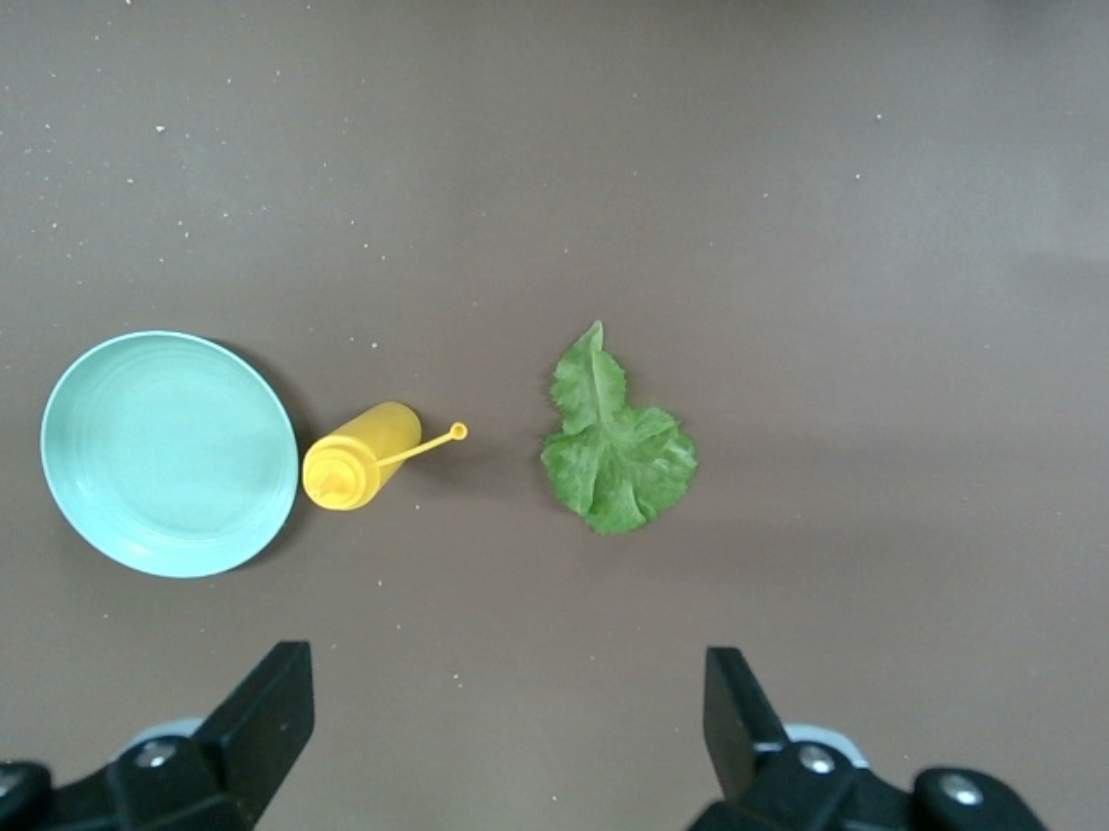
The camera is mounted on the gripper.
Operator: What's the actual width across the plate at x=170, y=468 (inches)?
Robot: 7.8 in
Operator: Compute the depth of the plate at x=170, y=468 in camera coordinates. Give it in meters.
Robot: 0.541 m
